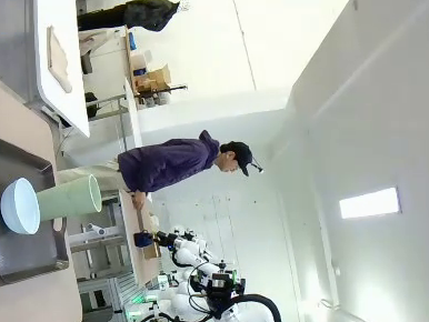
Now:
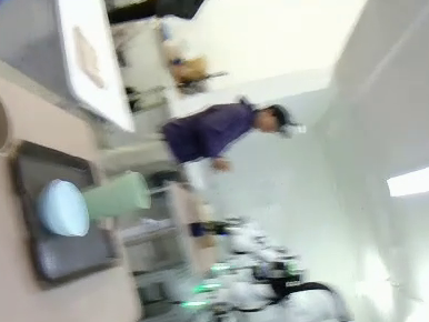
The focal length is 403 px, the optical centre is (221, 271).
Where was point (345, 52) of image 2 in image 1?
[303, 75]
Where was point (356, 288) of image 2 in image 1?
[297, 306]
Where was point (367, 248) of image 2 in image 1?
[309, 268]
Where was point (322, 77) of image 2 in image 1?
[281, 96]
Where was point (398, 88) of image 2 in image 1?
[353, 114]
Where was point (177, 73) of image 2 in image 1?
[137, 83]
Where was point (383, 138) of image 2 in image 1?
[333, 162]
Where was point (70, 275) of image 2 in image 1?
[19, 274]
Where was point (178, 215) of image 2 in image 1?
[124, 224]
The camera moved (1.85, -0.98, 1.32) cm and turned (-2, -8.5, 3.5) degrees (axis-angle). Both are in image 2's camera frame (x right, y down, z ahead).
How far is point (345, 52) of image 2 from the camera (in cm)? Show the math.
Match in image 1: (303, 75)
Lens distortion: too large to triangulate
Depth ~ 381.6 cm
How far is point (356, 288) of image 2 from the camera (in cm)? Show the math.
Match in image 1: (297, 306)
Lens distortion: too large to triangulate
Depth ~ 554.6 cm
